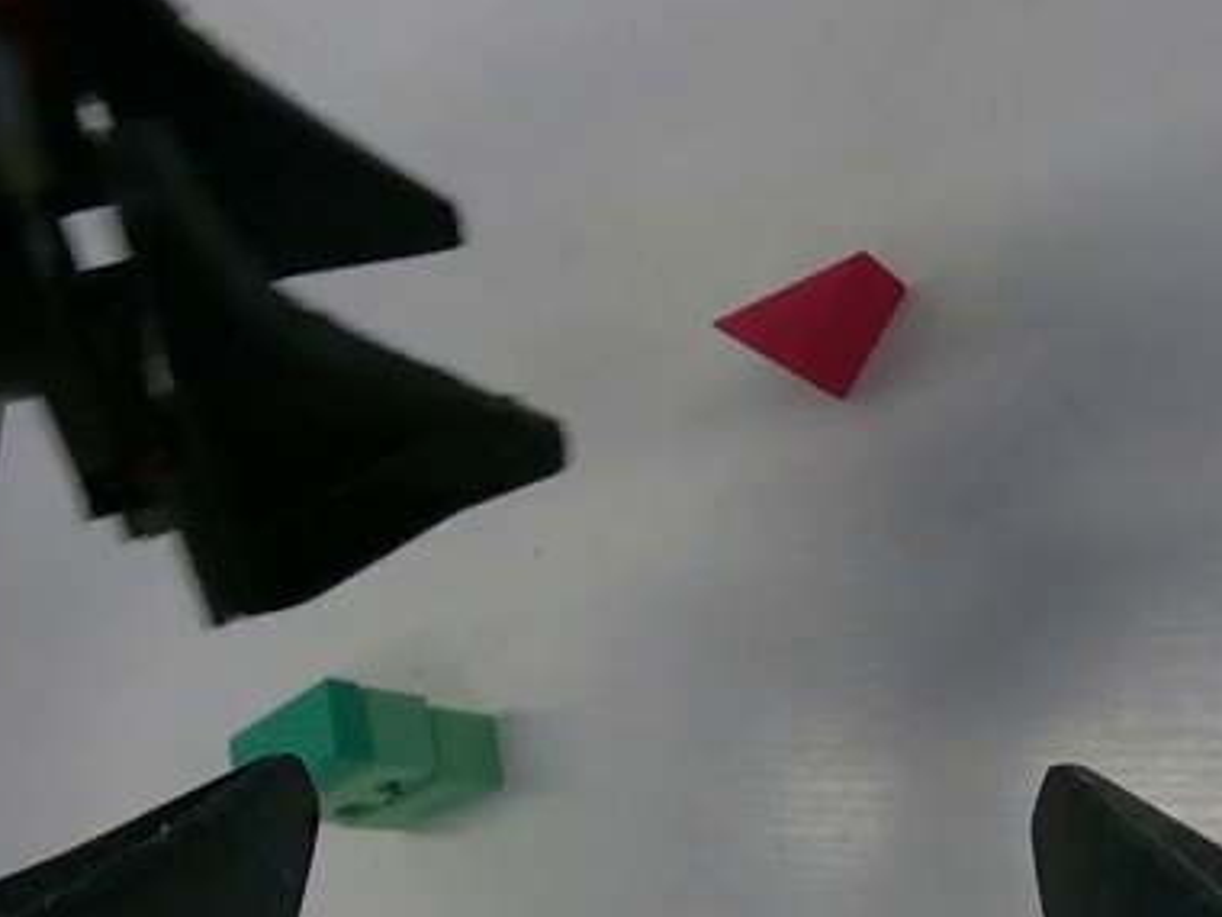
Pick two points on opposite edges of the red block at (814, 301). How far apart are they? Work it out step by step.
Actual span ≈ 3.3 cm
Opposite edges: (780, 362), (836, 264)
Span in the image = √((836 - 780)² + (362 - 264)²) = 113 px
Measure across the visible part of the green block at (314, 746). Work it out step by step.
Actual span ≈ 7.1 cm
Opposite edges: (241, 732), (437, 771)
Span in the image = √((437 - 241)² + (771 - 732)²) = 200 px
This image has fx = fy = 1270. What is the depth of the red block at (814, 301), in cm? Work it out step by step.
Distance = focal length × actual span / span in the image = 1270 × 3.3 / 113 = 37.1 cm
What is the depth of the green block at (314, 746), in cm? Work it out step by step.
Distance = focal length × actual span / span in the image = 1270 × 7.1 / 200 = 45.1 cm
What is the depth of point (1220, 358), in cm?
33.2
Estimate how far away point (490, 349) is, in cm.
51.3
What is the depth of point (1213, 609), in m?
0.323
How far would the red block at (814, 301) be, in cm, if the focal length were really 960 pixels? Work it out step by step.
Distance = focal length × actual span / span in the image = 960 × 3.3 / 113 = 28.0 cm
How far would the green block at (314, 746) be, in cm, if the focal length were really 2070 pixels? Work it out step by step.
Distance = focal length × actual span / span in the image = 2070 × 7.1 / 200 = 73.5 cm
